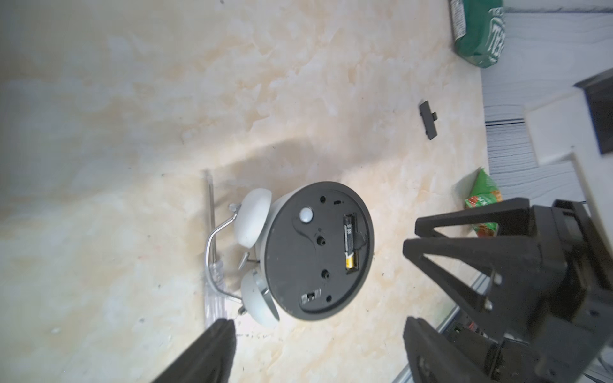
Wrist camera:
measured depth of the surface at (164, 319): 17 cm.
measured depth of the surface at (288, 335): 23 cm.
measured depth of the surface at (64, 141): 13 cm.
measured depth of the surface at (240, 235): 16 cm.
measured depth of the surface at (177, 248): 17 cm.
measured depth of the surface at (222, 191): 19 cm.
